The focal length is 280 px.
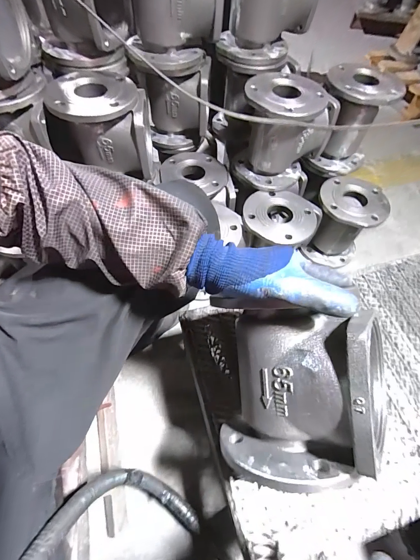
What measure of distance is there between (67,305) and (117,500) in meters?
0.438

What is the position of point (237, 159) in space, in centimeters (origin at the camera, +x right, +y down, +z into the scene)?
(7.7, -34.2, 78.5)

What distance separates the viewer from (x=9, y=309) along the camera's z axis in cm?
30.7

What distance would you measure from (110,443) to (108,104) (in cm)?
67.4

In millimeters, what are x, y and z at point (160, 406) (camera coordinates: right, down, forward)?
(-112, 287, 625)

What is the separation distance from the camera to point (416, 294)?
0.576 meters

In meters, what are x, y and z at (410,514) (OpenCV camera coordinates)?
(0.281, 0.328, 0.387)

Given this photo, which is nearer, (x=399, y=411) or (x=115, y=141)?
(x=399, y=411)

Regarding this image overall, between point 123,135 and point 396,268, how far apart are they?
654 mm

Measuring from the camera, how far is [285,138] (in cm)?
63.5

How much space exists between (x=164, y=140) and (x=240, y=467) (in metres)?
0.788

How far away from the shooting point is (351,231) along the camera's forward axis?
729 millimetres

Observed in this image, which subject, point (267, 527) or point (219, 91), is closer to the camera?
point (267, 527)

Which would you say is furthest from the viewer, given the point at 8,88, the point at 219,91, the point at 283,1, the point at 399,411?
the point at 219,91

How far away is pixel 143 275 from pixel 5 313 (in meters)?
0.165

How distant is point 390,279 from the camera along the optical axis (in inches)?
23.33

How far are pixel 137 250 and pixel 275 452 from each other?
27.2cm

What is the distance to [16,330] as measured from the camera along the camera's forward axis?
301 millimetres

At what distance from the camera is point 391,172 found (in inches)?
42.61

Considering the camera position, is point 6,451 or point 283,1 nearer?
point 6,451

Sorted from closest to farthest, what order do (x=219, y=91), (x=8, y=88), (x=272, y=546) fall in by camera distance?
(x=272, y=546)
(x=8, y=88)
(x=219, y=91)

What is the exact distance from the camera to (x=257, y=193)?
71.6 cm

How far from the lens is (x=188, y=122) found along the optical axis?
74.2cm
